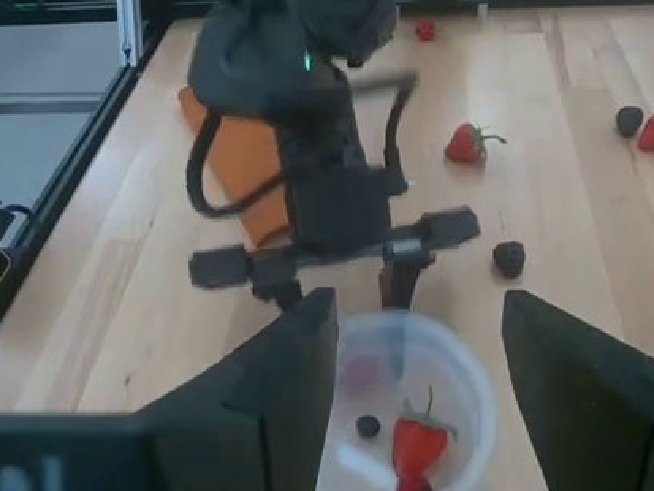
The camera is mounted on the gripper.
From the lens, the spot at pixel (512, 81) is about 21 inches away.
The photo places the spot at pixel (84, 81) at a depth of 82 inches.
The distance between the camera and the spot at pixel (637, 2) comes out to 23 inches.
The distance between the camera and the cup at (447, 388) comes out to 11 inches.
